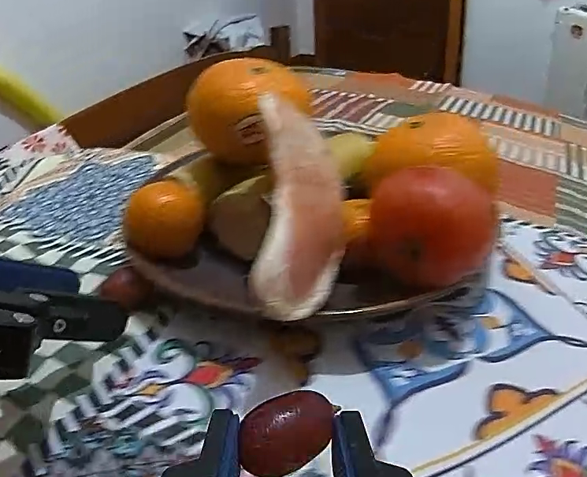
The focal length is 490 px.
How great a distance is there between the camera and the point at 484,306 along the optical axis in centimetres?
21.1

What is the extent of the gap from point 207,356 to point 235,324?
0.021 m

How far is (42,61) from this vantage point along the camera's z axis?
130.1 centimetres

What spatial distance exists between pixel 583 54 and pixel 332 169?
1.625m

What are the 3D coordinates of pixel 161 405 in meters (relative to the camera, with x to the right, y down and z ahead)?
(-0.049, 0.060, 0.167)

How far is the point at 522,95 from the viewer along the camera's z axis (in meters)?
1.873

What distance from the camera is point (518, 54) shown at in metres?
1.798

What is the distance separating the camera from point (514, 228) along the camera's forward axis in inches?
10.69

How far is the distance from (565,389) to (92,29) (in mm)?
1690

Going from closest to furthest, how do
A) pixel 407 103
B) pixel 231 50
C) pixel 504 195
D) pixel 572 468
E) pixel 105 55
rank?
1. pixel 572 468
2. pixel 504 195
3. pixel 407 103
4. pixel 105 55
5. pixel 231 50

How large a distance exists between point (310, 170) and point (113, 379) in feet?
0.372

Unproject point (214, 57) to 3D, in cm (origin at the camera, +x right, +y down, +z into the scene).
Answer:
(-18.5, -44.3, 111.5)

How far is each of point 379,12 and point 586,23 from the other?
1422 mm

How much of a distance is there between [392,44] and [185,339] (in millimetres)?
2735

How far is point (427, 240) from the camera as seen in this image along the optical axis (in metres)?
0.172

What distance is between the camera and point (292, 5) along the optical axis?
2670 millimetres

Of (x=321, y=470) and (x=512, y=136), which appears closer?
(x=321, y=470)

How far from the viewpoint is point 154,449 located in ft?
0.488

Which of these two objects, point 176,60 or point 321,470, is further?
point 176,60

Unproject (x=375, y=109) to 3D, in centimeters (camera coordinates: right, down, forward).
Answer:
(17.9, -28.5, 104.1)

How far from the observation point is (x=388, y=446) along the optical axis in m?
0.150

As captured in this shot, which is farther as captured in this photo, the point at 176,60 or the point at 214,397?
the point at 176,60

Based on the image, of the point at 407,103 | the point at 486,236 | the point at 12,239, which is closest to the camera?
the point at 486,236
